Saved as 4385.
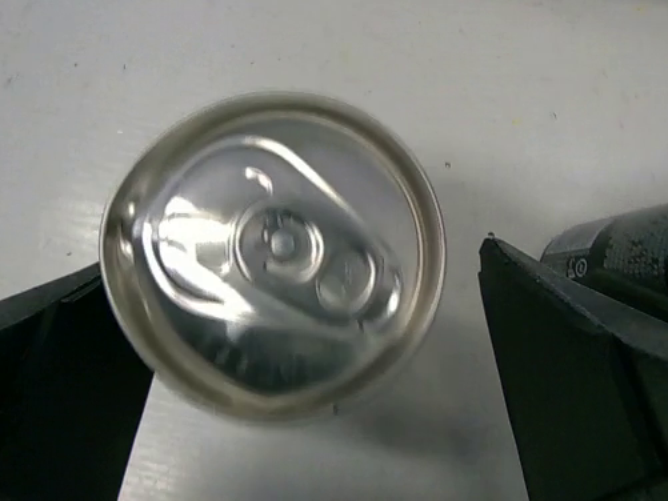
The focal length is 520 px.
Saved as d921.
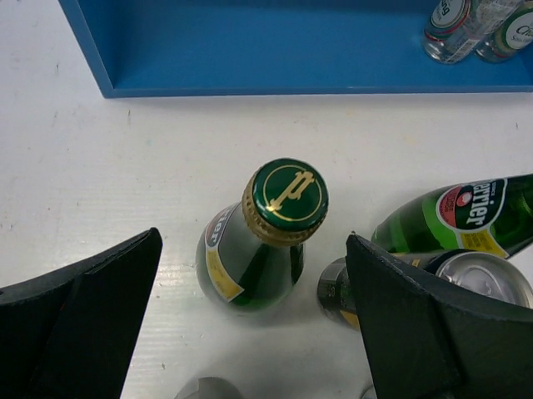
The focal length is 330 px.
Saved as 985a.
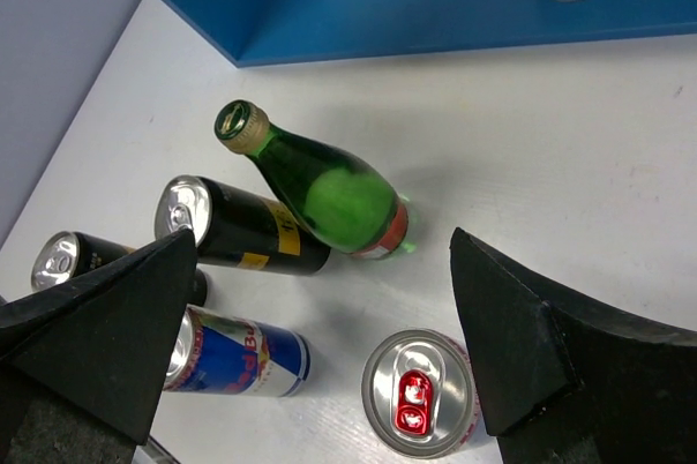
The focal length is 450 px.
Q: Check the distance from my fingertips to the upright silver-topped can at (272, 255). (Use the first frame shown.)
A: 56 mm
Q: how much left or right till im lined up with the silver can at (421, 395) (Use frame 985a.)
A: right 42 mm
